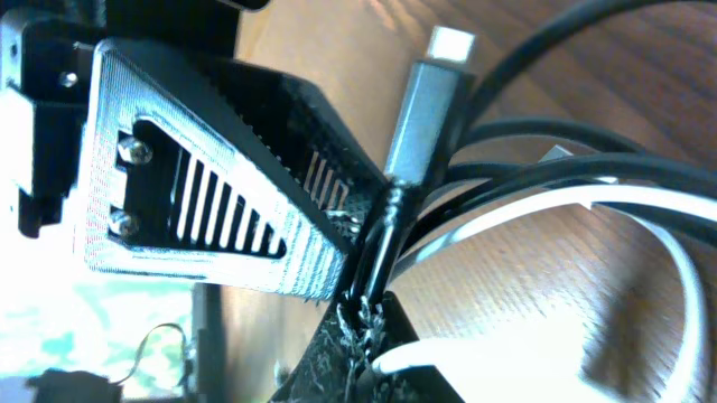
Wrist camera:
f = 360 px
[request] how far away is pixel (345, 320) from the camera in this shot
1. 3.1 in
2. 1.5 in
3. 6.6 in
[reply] 1
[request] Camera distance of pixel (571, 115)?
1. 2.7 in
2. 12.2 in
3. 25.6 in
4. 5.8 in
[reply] 4
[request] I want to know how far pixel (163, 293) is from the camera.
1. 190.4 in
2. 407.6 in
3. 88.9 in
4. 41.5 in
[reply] 4
